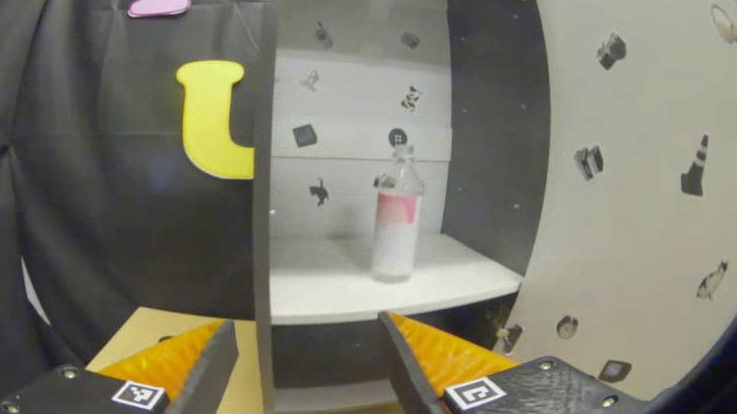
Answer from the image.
Give the depth of the surface at x=97, y=127 relative to the camera. 0.570 meters
Tell me how far it is between the surface at x=192, y=46 and the surface at x=171, y=75. 0.104 meters
What's the distance to the surface at x=440, y=159 from the camera position? 0.660 meters
How far from the camera would you say the surface at x=126, y=172 is? 0.622 meters
How far is the surface at x=192, y=46 from me, looking through this camera? 0.616 meters
